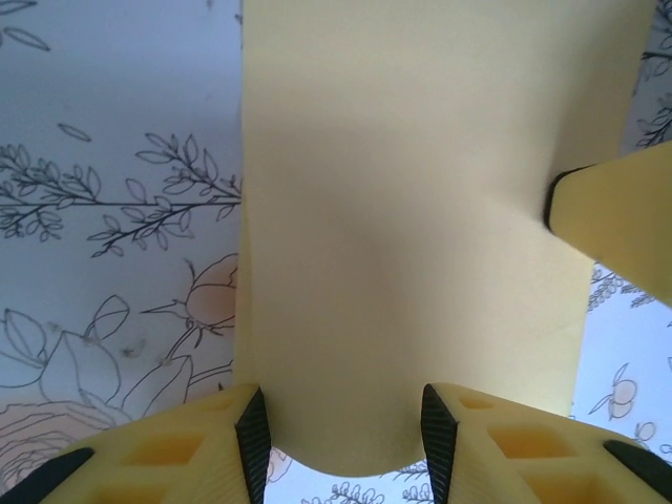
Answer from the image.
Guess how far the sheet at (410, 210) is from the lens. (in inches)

I'd estimate 3.9 inches.

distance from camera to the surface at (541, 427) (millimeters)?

69 millimeters.

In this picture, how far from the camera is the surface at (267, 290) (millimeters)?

Estimated at 93 millimeters.

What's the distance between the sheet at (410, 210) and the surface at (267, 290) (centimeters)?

Just about 3.8 centimeters.

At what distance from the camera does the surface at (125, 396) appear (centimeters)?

9.1 centimeters, roughly.

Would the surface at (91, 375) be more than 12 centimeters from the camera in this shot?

No

